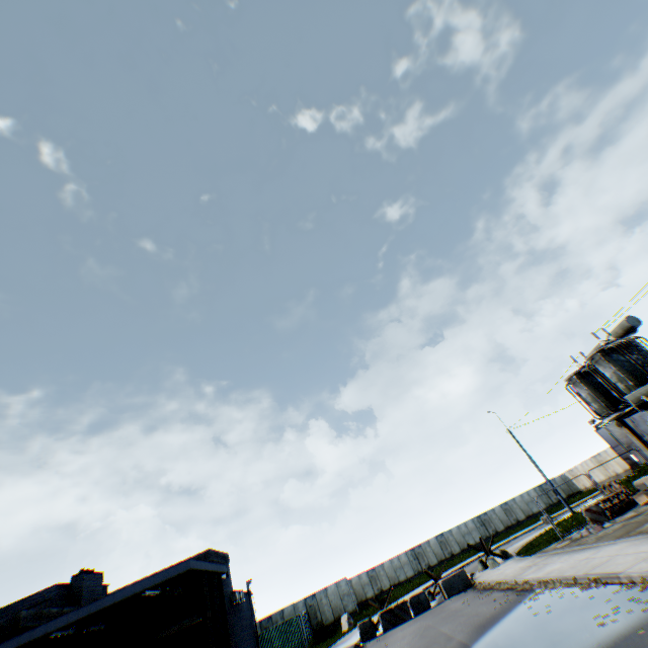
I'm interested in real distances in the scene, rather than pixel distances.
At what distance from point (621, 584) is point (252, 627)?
24.5 m

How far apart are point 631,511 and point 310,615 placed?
31917mm

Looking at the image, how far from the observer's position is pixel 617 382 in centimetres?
1678

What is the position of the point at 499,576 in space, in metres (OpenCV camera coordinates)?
(8.65, 12.44, 15.95)

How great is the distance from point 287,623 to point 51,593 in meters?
19.0

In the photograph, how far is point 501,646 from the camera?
26.4 ft

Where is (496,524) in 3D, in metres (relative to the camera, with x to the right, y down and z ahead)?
(25.09, 29.21, 47.09)

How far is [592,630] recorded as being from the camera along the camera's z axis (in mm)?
6578

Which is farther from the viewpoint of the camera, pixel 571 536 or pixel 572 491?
pixel 572 491

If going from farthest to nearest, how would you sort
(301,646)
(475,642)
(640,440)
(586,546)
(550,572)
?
(301,646) > (640,440) > (586,546) > (550,572) > (475,642)

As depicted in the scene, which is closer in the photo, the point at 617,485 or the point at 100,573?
the point at 617,485

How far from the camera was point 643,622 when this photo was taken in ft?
19.5

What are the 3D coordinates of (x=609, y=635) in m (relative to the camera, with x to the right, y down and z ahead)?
(5.35, 5.84, 6.08)

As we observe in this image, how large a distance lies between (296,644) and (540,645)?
29.6 meters

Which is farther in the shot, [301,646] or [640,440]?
[301,646]

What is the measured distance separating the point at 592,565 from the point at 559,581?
1254 millimetres

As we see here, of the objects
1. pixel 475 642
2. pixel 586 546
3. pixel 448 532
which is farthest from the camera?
pixel 448 532

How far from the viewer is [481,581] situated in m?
17.5

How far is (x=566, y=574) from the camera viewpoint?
34.4ft

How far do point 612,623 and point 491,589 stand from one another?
1099 cm

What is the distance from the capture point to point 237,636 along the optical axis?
65.4 ft

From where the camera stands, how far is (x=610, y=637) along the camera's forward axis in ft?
19.7

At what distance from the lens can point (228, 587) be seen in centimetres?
2112
